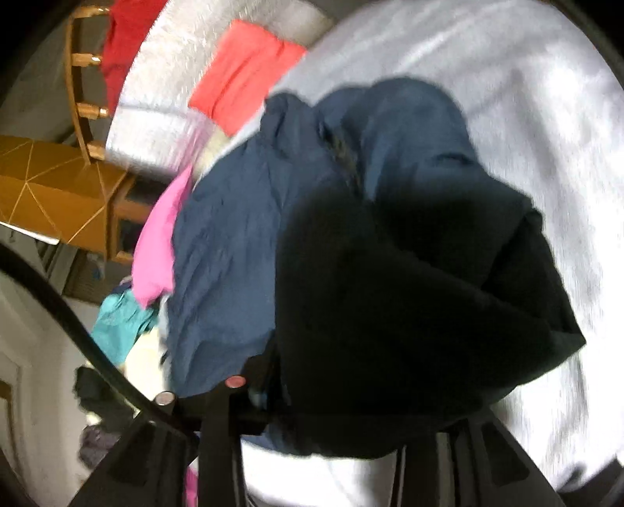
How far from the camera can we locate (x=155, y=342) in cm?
73.0

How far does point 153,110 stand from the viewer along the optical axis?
0.635 meters

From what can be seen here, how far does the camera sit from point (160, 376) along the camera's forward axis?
658mm

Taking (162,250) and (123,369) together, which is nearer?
(162,250)

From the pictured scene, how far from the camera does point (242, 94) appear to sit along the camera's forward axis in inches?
22.74

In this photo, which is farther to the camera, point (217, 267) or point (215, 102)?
point (215, 102)

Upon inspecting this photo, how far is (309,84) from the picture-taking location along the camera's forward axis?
0.301 meters

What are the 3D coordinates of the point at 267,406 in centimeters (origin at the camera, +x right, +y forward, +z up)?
(-1.5, 6.9, -4.3)

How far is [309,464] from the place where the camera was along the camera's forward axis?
14.3 centimetres

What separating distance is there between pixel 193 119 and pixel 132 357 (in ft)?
3.247

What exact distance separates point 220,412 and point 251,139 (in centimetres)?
24.8

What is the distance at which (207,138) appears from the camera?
0.844m

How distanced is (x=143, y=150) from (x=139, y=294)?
0.649 meters

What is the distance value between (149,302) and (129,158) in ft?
2.243

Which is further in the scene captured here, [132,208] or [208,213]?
[132,208]

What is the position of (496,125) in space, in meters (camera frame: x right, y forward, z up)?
(0.101, 0.085, 0.083)

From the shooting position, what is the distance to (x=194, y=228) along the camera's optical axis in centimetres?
24.8
